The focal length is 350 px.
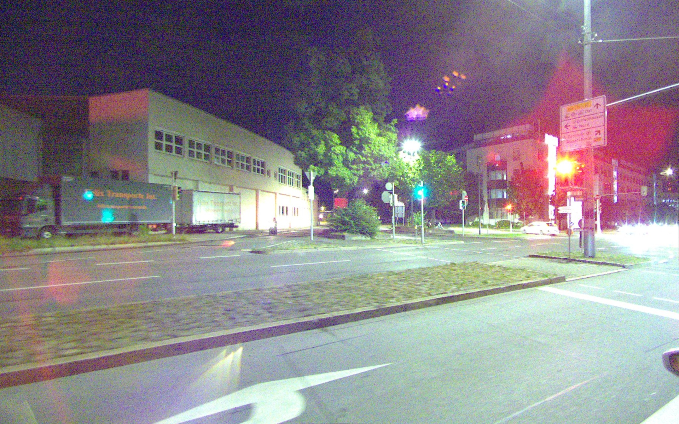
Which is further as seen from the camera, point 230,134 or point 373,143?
point 230,134

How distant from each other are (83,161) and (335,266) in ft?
102

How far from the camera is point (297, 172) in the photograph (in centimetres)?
5965

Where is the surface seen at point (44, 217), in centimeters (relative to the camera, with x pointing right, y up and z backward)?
(-1696, -17, -1983)

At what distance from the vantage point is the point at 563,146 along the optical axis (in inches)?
535

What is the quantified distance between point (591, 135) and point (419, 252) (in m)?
7.57

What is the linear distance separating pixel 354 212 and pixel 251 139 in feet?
75.5

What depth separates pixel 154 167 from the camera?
29.2 m

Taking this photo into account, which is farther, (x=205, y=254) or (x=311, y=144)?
(x=311, y=144)

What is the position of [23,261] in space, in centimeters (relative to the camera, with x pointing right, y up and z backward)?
(-952, -136, -1040)

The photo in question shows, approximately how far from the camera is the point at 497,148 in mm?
69531

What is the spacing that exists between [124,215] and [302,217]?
41010 mm

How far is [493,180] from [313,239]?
186 ft

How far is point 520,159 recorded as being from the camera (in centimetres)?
6601

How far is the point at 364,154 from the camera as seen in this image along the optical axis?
23.4 metres

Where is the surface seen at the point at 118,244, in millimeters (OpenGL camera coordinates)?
(-11265, -1434, -17539)

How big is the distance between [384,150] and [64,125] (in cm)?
2887

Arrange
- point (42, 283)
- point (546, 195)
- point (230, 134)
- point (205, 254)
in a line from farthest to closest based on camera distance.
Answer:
1. point (546, 195)
2. point (230, 134)
3. point (205, 254)
4. point (42, 283)

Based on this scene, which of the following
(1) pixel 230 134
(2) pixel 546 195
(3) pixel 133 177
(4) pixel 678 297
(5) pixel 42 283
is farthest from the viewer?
(2) pixel 546 195

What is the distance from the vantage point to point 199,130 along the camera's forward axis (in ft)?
112

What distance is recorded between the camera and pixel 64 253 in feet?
41.4

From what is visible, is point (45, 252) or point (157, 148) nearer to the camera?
point (45, 252)

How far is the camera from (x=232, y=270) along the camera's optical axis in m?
9.03
